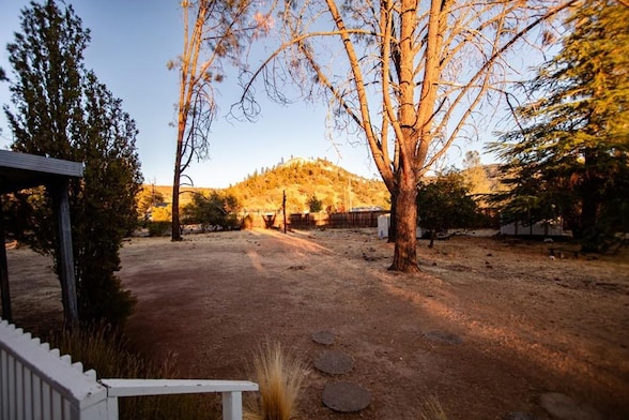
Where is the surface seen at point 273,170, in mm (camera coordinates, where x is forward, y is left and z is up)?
(53902, 7964, 7456)

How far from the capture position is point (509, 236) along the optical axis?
12.6 meters

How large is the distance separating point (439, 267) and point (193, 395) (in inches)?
249

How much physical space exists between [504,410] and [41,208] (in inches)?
194

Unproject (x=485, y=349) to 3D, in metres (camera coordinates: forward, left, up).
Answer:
(3.04, -1.81, -1.49)

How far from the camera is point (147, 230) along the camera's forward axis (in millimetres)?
19541

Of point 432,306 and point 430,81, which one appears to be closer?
point 432,306

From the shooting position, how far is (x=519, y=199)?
937 cm

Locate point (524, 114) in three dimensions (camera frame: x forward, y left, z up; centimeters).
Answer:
(634, -462, 211)

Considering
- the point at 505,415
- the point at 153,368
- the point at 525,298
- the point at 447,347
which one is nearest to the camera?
the point at 505,415

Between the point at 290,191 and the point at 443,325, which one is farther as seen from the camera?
the point at 290,191

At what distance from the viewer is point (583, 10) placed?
3.59 m

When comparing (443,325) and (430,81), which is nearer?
(443,325)

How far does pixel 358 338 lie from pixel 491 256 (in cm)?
716

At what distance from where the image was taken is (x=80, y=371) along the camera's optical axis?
0.93 metres

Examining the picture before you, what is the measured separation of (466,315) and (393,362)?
5.71 ft

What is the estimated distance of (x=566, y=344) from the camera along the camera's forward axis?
121 inches

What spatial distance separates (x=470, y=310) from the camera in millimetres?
4136

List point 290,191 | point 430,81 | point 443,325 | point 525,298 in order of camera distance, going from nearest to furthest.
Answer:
point 443,325 → point 525,298 → point 430,81 → point 290,191

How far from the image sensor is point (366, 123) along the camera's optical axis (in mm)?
6213

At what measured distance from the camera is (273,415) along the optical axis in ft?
6.38

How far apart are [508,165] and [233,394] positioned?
39.5 ft

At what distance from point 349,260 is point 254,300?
3963 millimetres
